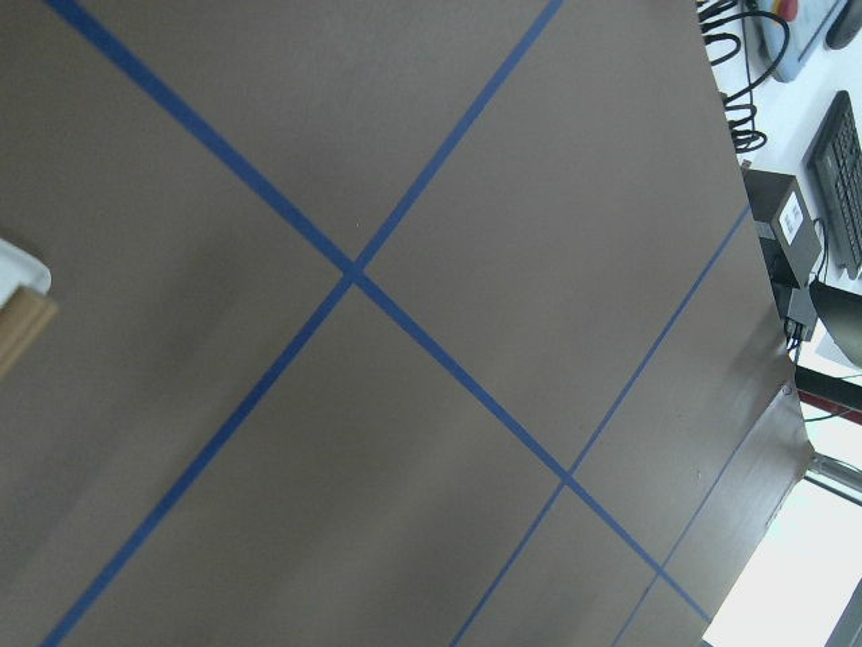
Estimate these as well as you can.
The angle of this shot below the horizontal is 45 deg.
